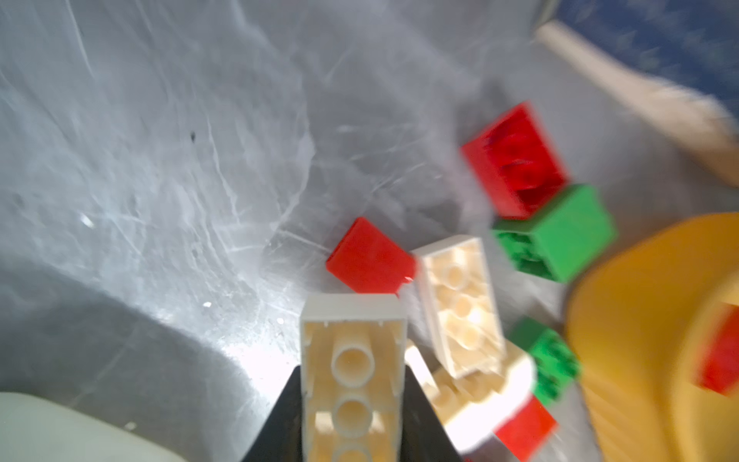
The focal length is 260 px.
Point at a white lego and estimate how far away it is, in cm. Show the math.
Position in the image: (352, 326)
Edge pixels: (301, 378), (404, 378)
Size in the image = 404 − 301 = 103 px
Real size ≈ 2.7 cm
Depth = focal length × real size ÷ size in the image = 260 × 2.7 ÷ 103 = 6.8 cm
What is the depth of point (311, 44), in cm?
13.7
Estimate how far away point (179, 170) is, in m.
0.13
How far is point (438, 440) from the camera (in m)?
0.06
